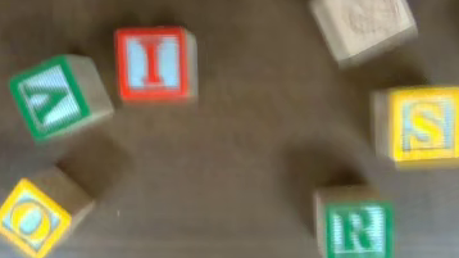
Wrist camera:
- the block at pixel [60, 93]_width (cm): 4.0
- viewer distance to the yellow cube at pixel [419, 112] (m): 0.179
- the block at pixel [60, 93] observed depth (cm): 18.5
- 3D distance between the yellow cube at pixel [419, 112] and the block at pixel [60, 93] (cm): 15.8
